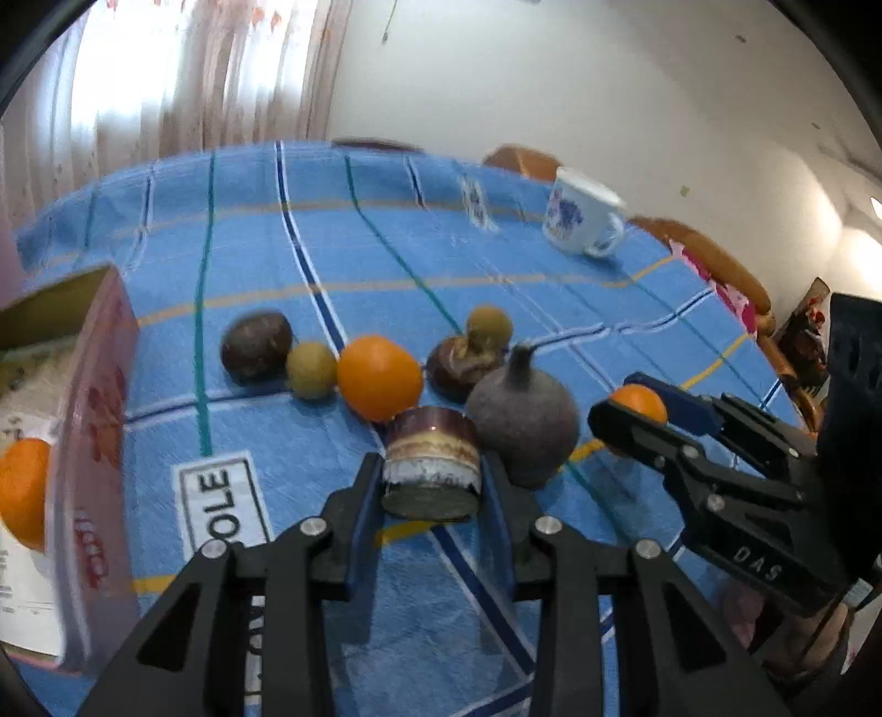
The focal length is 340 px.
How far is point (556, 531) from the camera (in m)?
0.07
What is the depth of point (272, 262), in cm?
22.1
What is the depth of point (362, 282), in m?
0.23
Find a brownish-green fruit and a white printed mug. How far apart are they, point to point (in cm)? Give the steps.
Brownish-green fruit: pixel (310, 364), depth ~ 13.8 cm
White printed mug: pixel (583, 215), depth ~ 35.6 cm
Gap in the image plane ~ 31.2 cm
Depth gap = 35.6 - 13.8 = 21.8 cm
Distance = sqrt(gap in the image plane**2 + depth gap**2) = sqrt(31.2**2 + 21.8**2) = 38.1 cm
